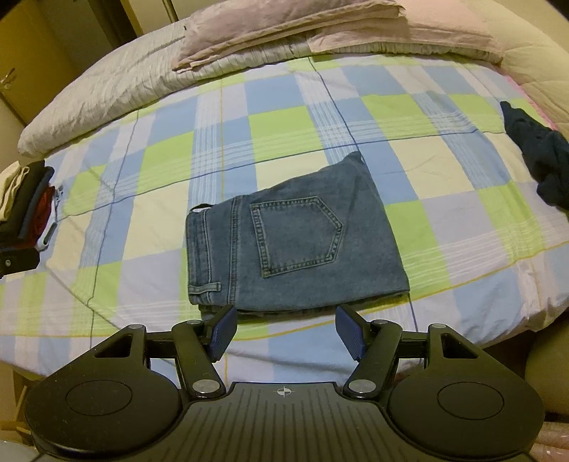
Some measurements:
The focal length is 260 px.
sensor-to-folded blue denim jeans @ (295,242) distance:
40.5 cm
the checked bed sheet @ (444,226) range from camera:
41.2 cm
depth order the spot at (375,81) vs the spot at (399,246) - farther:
the spot at (375,81)
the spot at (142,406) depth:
4.6 cm
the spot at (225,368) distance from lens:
36.1 cm
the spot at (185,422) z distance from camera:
4.5 cm
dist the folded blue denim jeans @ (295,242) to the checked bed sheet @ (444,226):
26.5 cm
